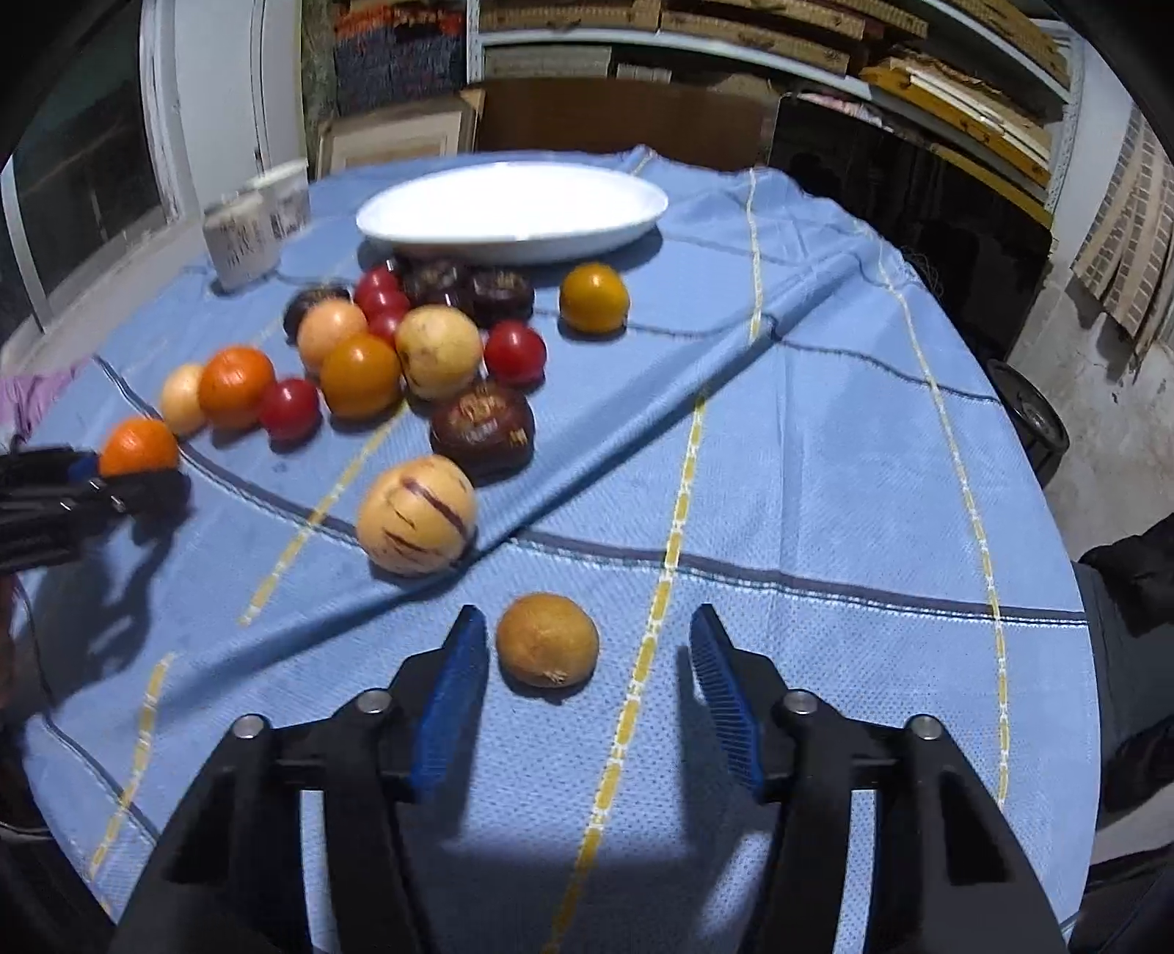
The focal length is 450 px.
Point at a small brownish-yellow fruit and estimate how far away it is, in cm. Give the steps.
Location: (548, 643)
Edges: (496, 640), (598, 640)
Size in pixels = 598 - 496 = 102 px
Actual size ≈ 2.8 cm
Distance = focal length * actual size / size in pixels = 450 * 2.8 / 102 = 12.4 cm
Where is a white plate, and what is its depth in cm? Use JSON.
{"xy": [499, 213], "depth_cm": 34.1}
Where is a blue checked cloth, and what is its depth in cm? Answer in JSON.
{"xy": [850, 494], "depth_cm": 17.5}
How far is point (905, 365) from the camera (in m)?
0.239
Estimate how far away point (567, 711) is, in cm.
12.2
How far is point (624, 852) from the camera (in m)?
0.097
